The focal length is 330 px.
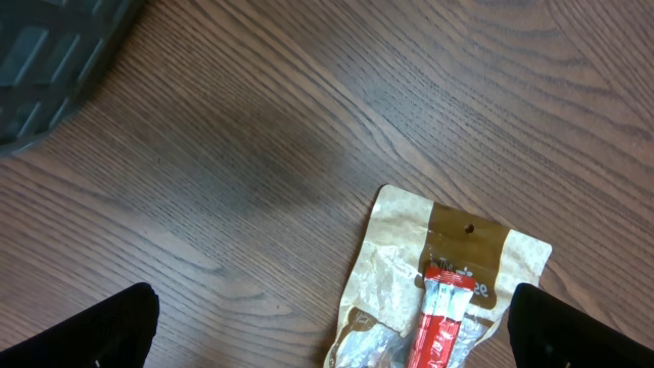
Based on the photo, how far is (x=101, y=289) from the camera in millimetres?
253

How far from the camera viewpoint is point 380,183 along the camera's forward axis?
245mm

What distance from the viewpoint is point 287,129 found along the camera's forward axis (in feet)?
0.75

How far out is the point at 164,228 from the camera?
0.24 metres

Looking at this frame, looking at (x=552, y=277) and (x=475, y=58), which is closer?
(x=475, y=58)

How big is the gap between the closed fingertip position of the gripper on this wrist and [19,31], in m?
0.15

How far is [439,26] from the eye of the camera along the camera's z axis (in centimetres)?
21.9

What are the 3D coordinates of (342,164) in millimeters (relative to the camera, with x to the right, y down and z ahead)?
(11, -15, 239)

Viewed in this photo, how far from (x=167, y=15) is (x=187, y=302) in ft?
0.68

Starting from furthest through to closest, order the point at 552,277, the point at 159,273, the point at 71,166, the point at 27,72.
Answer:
the point at 552,277 > the point at 159,273 > the point at 71,166 > the point at 27,72

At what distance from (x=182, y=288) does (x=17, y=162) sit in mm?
141

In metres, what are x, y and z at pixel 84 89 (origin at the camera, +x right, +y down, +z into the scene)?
(-0.153, -0.060, 0.206)

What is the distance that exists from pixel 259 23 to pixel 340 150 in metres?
0.10

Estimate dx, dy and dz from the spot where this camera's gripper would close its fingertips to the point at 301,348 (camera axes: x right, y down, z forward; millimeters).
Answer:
(-21, 103, 183)

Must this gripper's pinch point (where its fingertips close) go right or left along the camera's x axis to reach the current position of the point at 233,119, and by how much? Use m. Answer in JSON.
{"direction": "left", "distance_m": 0.063}

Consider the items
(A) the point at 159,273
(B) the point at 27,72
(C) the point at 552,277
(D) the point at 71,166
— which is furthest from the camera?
(C) the point at 552,277

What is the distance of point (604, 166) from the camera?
0.836 ft

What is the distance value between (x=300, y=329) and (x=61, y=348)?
23.2 centimetres

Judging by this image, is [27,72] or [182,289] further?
[182,289]

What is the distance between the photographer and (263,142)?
23.1cm

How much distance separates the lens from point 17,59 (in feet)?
0.44

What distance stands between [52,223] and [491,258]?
0.33 metres

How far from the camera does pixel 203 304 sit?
262mm

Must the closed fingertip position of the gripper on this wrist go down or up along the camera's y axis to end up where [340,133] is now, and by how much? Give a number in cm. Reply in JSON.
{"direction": "up", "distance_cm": 7.0}

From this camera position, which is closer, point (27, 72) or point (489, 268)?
point (27, 72)

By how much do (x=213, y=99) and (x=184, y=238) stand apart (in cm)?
10.4

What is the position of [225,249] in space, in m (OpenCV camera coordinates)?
(-0.078, 0.049, 0.251)
